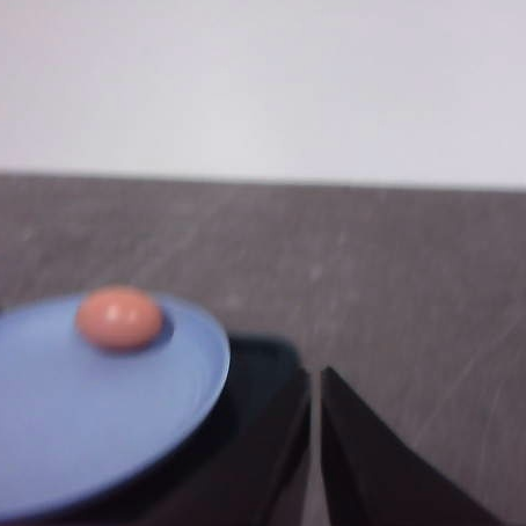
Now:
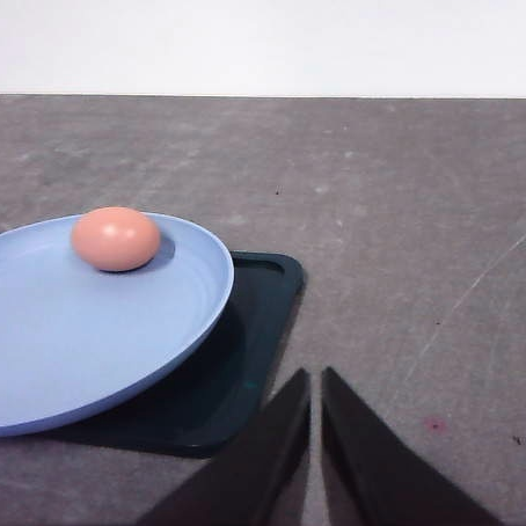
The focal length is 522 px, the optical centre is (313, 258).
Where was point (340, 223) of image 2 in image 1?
[334, 307]
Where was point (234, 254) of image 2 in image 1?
[232, 336]
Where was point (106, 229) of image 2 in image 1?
[109, 312]
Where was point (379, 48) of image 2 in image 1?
[371, 140]
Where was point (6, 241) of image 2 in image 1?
[8, 321]
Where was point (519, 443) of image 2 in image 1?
out of view
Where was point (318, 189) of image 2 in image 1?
[312, 273]
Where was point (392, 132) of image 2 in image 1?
[383, 218]
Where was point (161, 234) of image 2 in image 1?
[162, 318]
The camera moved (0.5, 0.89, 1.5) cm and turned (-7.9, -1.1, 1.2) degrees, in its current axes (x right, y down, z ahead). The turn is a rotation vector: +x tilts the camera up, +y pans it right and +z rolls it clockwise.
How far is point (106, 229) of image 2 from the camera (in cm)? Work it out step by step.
In image 1: (109, 312)
Lens distortion: small
Corrected for the turn = (109, 312) rotated by (7.9, 1.1, -1.2) degrees = (122, 244)
Disparity in x = 122 - 106 = 16 px
Pixels from centre = 122 - 313 = -191 px
Depth = (focal length * move right - pixels from centre * move ahead) / disparity = (522 * 0.5 - (-191) * 1.5) / 16 = (261 - (-286.5)) / 16 = 547.5 / 16 = 34.2 cm
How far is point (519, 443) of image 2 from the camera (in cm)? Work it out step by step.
In image 1: out of view, so can't triangulate
Depth by eye: about 24.6 cm
